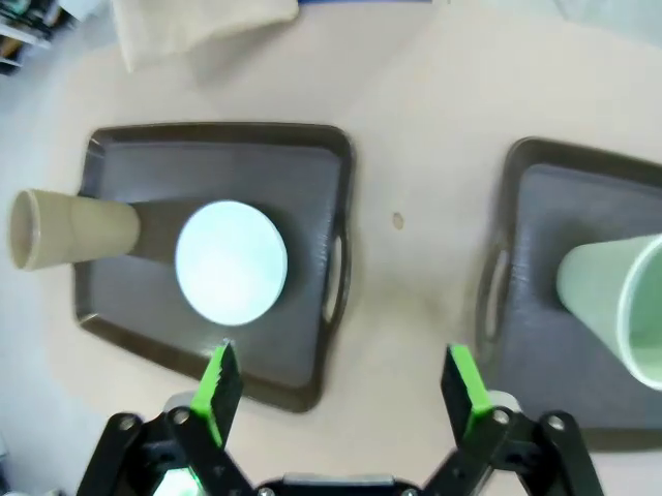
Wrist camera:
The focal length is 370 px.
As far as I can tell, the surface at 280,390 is 384 millimetres from the camera.
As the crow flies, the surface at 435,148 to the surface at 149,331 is 403 millimetres.
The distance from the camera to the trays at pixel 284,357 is 386 millimetres.
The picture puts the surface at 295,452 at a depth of 394 millimetres.
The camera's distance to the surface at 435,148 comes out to 336 millimetres.
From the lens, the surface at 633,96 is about 271 millimetres away.
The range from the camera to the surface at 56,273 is 505 millimetres.
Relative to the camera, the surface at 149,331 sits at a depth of 441 millimetres.
